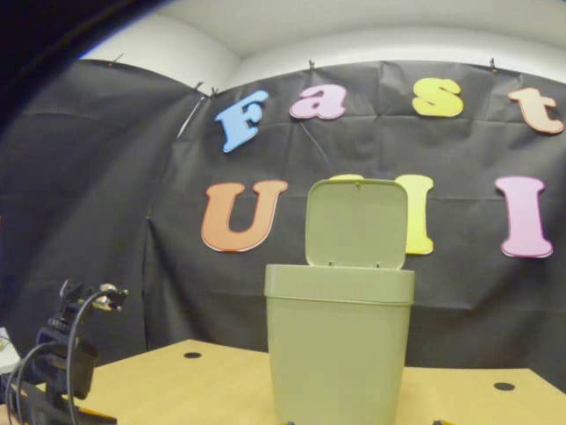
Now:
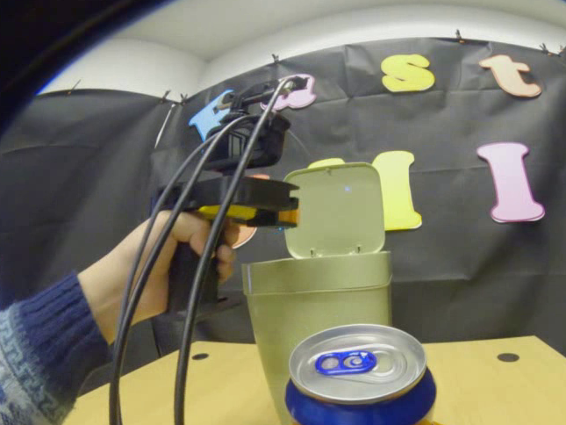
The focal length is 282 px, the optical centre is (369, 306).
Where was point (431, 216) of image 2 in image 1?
[442, 243]
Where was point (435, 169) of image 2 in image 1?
[452, 197]
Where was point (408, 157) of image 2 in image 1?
[427, 182]
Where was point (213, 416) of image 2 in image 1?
[203, 418]
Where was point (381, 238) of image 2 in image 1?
[401, 257]
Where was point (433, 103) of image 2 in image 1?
[458, 130]
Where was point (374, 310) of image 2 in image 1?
[393, 325]
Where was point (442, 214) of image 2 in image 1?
[453, 243]
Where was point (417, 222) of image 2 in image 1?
[428, 248]
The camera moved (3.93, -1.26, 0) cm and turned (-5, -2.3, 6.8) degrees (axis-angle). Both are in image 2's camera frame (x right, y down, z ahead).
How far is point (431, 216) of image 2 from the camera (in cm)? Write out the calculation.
In image 1: (442, 243)
Lens distortion: too large to triangulate
Estimated depth ~ 76.8 cm
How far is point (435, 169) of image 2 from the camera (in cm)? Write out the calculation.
In image 1: (452, 197)
Lens distortion: too large to triangulate
Estimated depth ~ 74.1 cm
